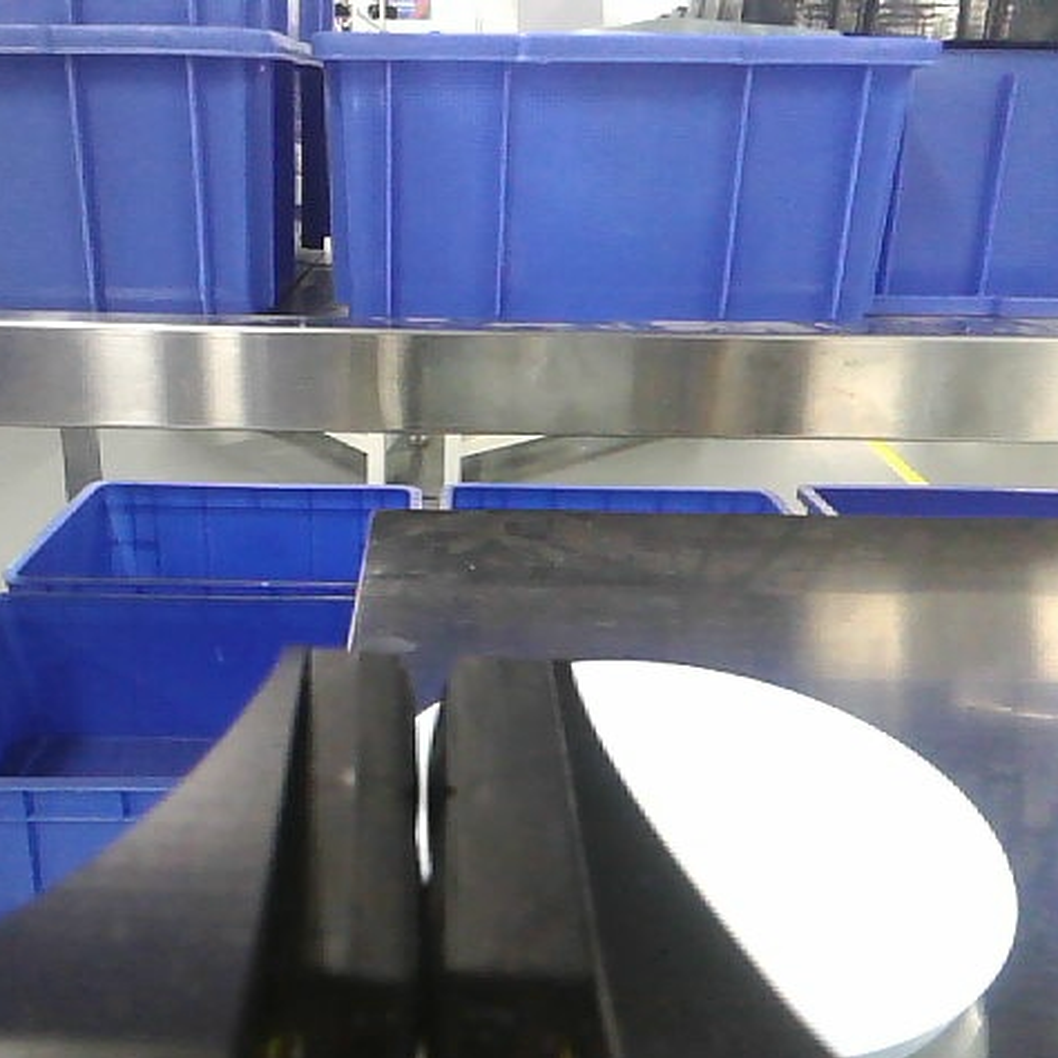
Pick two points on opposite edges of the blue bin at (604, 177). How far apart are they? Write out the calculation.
Real span ≈ 32.5 cm
Endpoints: (333, 177), (891, 177)
Apparent span = 891 - 333 = 558 px
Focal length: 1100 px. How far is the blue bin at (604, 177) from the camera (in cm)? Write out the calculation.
Distance from the camera = focal length * real span / apparent span = 1100 * 32.5 / 558 = 64.1 cm
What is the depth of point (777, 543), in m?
0.59
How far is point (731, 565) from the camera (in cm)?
56.5
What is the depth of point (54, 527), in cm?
132.5
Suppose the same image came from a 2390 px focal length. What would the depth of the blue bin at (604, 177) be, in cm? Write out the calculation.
Distance from the camera = focal length * real span / apparent span = 2390 * 32.5 / 558 = 139.2 cm
